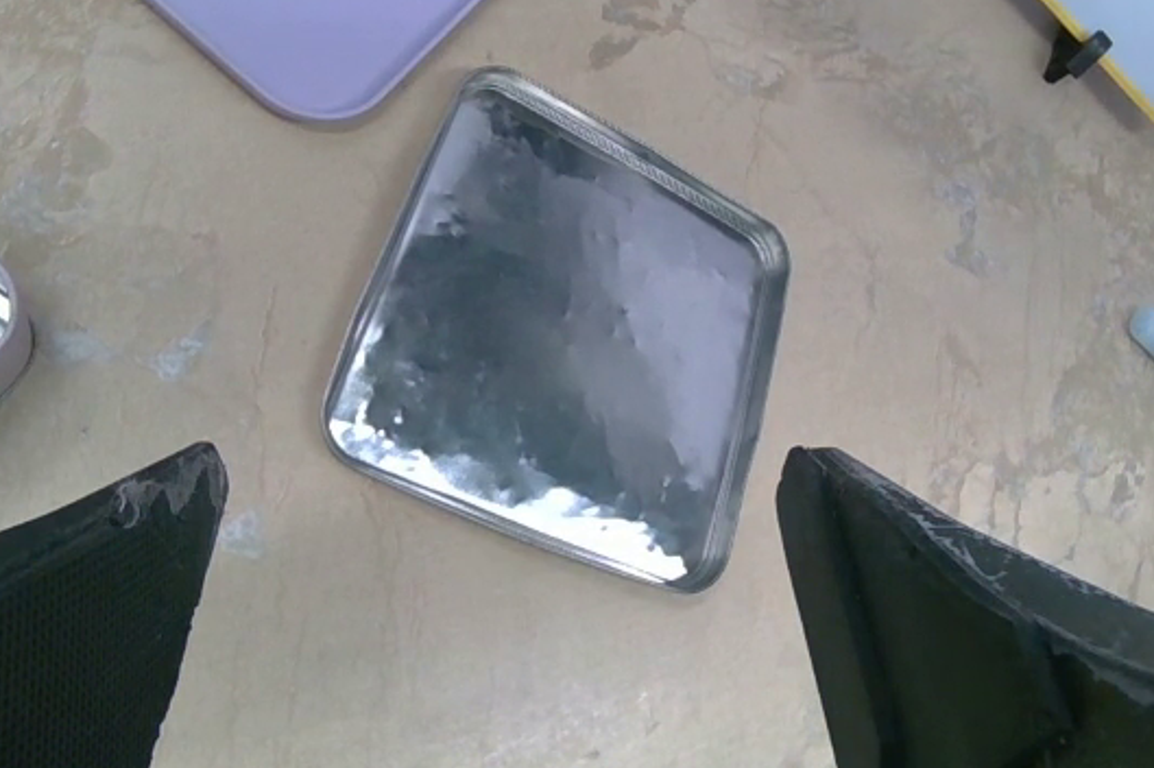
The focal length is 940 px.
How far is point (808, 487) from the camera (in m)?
0.139
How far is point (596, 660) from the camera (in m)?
0.386
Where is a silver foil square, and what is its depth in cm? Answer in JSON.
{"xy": [559, 332], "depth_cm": 40.7}
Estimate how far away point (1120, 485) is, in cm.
55.4
